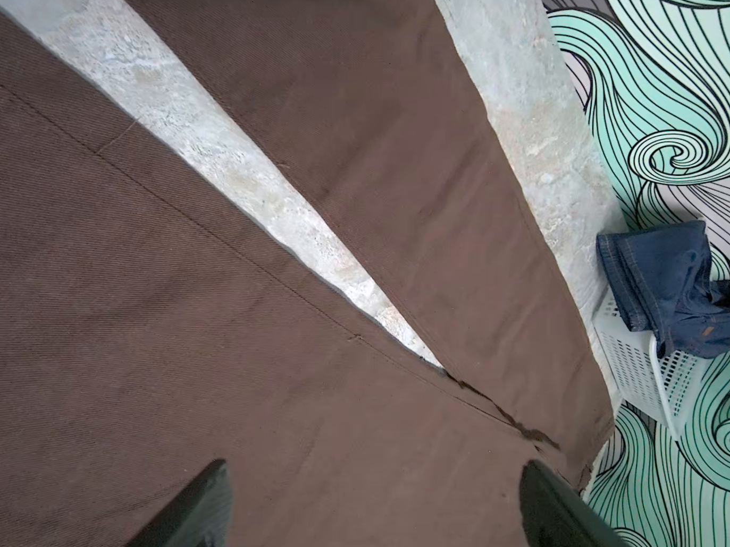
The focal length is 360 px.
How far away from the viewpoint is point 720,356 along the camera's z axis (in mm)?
760

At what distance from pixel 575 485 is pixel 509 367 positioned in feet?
1.25

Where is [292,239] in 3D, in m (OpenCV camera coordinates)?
(-0.057, -0.025, 0.282)

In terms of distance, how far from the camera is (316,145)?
28.2cm

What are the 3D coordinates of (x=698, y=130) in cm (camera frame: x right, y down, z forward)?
(46.4, -18.6, 48.1)

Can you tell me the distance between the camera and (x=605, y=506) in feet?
2.52

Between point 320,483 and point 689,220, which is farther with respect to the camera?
point 689,220

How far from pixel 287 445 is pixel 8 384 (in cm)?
18.3

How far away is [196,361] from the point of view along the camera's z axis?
0.25m

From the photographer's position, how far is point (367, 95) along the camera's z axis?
0.30 meters

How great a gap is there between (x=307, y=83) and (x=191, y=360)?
20.6 cm

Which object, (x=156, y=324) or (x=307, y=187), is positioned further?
(x=307, y=187)

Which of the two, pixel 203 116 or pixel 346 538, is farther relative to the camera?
pixel 346 538

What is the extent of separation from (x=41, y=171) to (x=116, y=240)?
0.152ft

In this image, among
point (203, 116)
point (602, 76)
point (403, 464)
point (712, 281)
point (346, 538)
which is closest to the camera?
point (203, 116)

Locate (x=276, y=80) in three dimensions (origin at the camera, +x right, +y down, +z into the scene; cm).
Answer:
(-6.3, -12.9, 25.8)

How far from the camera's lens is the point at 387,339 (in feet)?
1.15

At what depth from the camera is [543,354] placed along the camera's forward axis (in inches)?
21.20

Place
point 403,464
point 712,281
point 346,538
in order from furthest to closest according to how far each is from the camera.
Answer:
point 712,281 → point 403,464 → point 346,538

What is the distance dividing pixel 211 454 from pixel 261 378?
0.06 meters

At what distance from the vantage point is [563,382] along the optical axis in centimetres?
59.2

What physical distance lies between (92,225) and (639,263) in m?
0.68

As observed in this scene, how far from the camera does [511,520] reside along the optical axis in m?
0.55
